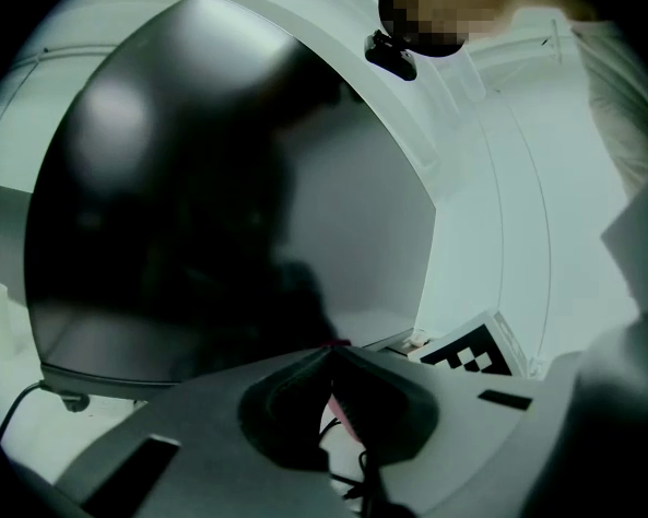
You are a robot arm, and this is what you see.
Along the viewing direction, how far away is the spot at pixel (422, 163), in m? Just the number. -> 1.116
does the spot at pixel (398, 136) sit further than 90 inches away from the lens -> Nope.
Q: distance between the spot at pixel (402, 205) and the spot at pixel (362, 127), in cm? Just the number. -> 14.6
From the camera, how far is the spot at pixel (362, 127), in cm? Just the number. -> 17.4
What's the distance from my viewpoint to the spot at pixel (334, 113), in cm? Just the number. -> 14.4
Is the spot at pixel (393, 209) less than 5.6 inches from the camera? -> Nope.
